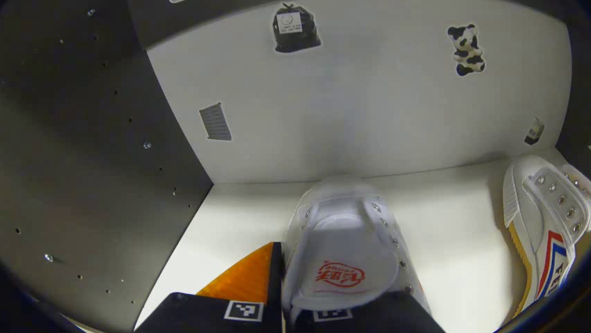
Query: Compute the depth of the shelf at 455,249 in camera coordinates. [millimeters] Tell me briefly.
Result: That's 147 mm.
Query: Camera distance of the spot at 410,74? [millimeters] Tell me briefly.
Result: It's about 144 mm away.
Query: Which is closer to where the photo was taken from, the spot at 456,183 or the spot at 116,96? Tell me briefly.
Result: Looks like the spot at 116,96.
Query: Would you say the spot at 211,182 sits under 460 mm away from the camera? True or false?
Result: true
